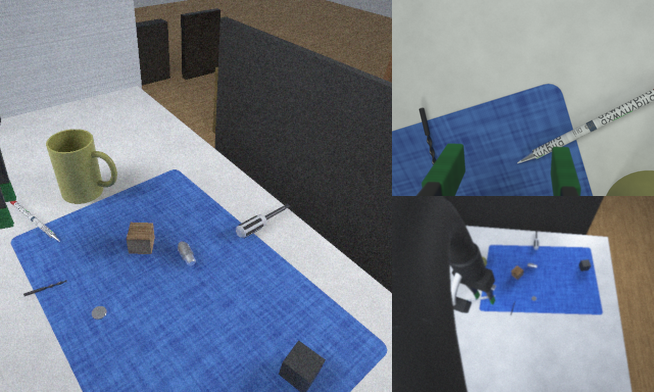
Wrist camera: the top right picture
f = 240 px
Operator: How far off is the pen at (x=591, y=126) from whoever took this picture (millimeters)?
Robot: 187 millimeters
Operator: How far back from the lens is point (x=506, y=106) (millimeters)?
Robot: 193 millimeters
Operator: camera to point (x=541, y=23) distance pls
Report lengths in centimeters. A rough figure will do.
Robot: 17 centimeters
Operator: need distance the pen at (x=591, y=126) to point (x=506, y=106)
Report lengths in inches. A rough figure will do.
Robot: 3 inches
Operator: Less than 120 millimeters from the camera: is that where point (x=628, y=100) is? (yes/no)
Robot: no
